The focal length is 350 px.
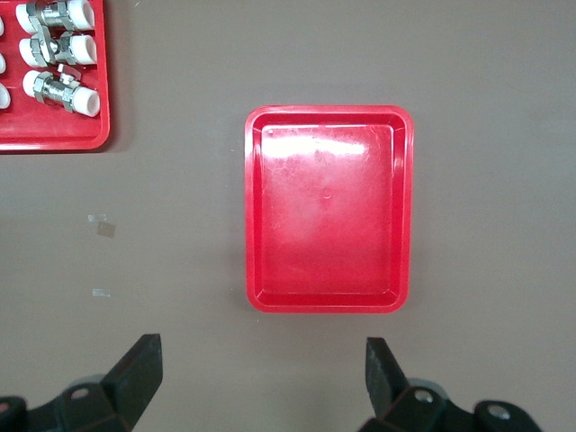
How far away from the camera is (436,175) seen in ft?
1.88

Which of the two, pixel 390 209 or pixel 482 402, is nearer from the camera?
pixel 482 402

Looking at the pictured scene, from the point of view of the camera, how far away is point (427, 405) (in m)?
0.10

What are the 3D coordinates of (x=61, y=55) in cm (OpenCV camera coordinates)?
(-34.6, -24.6, 52.2)

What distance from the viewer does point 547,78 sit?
55.5 centimetres

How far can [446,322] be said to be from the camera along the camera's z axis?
1.964 ft

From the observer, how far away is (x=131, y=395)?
4.77 inches

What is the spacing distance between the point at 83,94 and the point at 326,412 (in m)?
0.67

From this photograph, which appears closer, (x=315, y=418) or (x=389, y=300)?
(x=389, y=300)

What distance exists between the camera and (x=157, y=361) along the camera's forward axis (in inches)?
5.76

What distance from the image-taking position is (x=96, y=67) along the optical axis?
56.1 centimetres

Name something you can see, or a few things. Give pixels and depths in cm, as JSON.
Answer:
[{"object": "plain red tray", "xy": [330, 209], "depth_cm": 58.1}]

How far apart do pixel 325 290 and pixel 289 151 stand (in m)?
0.24

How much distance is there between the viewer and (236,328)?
23.91 inches

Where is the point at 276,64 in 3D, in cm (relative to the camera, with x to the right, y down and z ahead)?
(-2.2, -24.8, 56.2)

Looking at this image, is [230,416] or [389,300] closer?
[389,300]

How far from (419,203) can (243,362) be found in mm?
410

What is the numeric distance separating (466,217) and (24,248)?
29.88 inches
